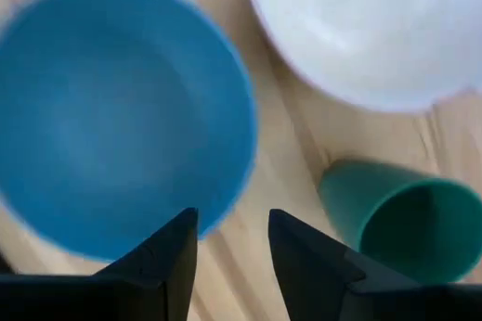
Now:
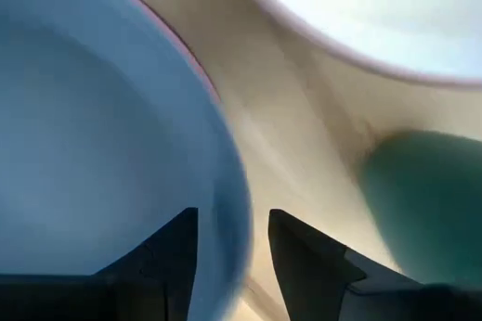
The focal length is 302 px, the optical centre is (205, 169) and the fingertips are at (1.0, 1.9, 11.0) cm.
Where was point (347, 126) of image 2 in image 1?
[314, 150]
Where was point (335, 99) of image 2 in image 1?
[307, 131]
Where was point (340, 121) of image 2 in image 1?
[310, 147]
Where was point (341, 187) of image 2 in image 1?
[307, 192]
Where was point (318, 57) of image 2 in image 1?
[300, 101]
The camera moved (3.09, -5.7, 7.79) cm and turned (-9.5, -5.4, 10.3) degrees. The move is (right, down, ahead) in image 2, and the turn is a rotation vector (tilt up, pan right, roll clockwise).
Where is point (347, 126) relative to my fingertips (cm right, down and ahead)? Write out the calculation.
Match in image 1: (314, 150)
Lens distortion: small
Corrected for the turn = (314, 150) rotated by (9.5, 5.4, -10.3) degrees = (341, 74)
Disparity in y = 74 - 126 = -52 px
Pixels from centre = 74 - 169 = -95 px
Depth = (focal length * move down - pixels from centre * move ahead) / disparity = (302 * (-5.7) - (-95) * 7.79) / (-52) = (-1721.4 - (-740.05)) / (-52) = -981.35 / (-52) = 18.9 cm
Right of the camera ≈ 9.0 cm
Down from the camera ≈ -2.7 cm
From the fingertips = (right, down, depth) - fingertips = (9.0, -2.7, 18.9) - (1.0, 1.9, 11.0) = (8.0, -4.6, 7.9) cm
Is that point where the fingertips would close? no
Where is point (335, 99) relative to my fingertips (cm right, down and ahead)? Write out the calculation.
Match in image 1: (307, 131)
Lens distortion: small
Corrected for the turn = (307, 131) rotated by (9.5, 5.4, -10.3) degrees = (331, 54)
Disparity in y = 54 - 99 = -45 px
Pixels from centre = 54 - 169 = -115 px
Depth = (focal length * move down - pixels from centre * move ahead) / disparity = (302 * (-5.7) - (-115) * 7.79) / (-45) = (-1721.4 - (-895.85)) / (-45) = -825.55 / (-45) = 18.3 cm
Right of the camera = (x - centre x) * depth / focal length = (335 - 205) * 18.3 / 302 = 7.9 cm
Down from the camera = (y - centre y) * depth / focal length = (99 - 169) * 18.3 / 302 = -4.2 cm
From the fingertips = (right, down, depth) - fingertips = (7.9, -4.2, 18.3) - (1.0, 1.9, 11.0) = (6.9, -6.1, 7.3) cm
Is that point where the fingertips would close? no
